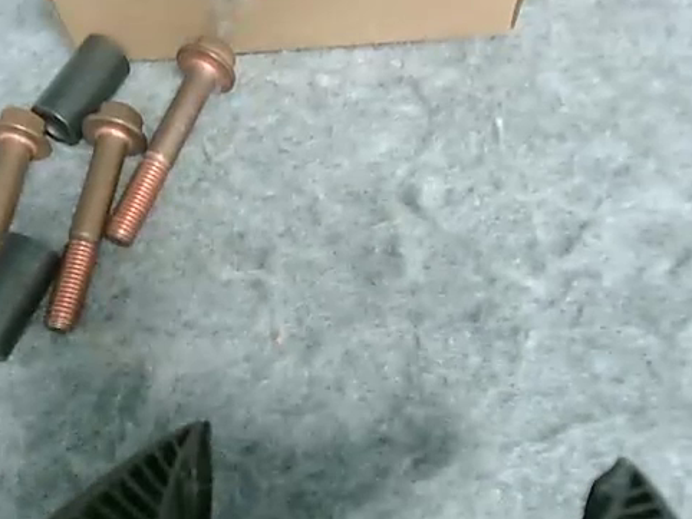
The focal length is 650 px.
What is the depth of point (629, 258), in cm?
17.8
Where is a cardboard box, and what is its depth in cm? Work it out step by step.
Location: (152, 12)
Endpoints: (61, 17), (516, 17)
Size in pixels = 516 - 61 = 455 px
Physical size ≈ 14.9 cm
Distance = focal length · physical size / size in pixels = 650 · 14.9 / 455 = 21.3 cm
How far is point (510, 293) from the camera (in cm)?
17.7
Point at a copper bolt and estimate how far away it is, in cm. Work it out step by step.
Location: (207, 58)
Endpoints: (137, 234), (217, 40)
Size in pixels = √((217 - 137)² + (234 - 40)²) = 210 px
Physical size ≈ 7.0 cm
Distance = focal length · physical size / size in pixels = 650 · 7.0 / 210 = 21.7 cm
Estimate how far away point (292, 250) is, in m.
0.19
